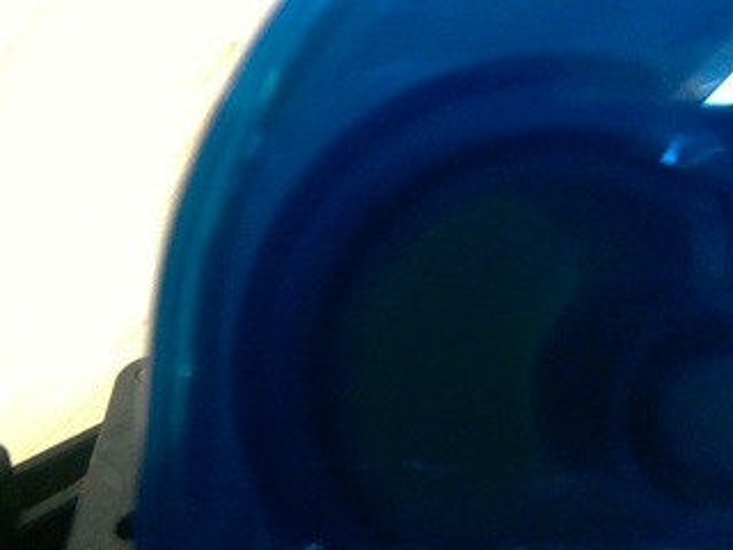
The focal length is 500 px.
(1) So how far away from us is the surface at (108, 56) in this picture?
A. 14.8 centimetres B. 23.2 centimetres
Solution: B
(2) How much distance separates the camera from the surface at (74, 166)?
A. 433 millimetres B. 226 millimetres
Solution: B
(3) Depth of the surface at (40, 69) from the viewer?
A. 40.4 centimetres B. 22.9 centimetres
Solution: B
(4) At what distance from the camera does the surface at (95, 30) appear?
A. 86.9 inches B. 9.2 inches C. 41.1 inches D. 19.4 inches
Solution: B
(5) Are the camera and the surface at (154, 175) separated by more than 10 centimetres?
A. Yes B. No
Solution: A
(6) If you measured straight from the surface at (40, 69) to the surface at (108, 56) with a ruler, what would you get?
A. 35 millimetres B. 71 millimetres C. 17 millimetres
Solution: A
